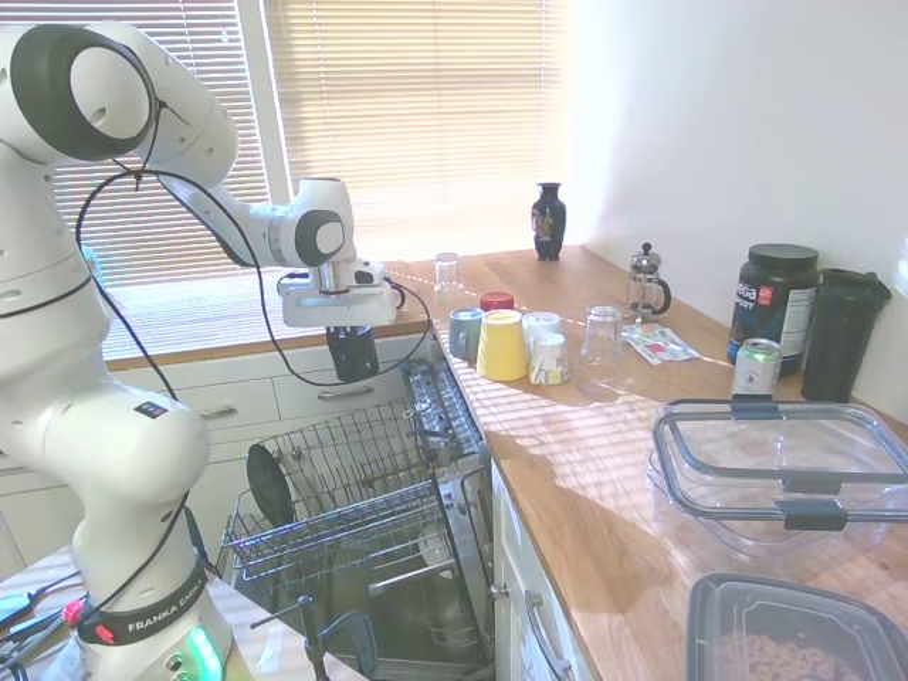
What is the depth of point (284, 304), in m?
0.968
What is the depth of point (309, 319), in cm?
97.6
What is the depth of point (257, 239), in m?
0.822
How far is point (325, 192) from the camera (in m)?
0.860
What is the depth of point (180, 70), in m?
0.575
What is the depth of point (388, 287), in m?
0.958
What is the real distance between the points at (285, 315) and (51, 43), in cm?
58.8
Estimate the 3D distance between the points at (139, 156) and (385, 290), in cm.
41.9
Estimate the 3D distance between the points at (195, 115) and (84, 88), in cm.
16.5
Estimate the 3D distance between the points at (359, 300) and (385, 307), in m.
0.047
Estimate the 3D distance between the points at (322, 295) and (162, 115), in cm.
43.0
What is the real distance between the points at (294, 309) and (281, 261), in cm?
15.4
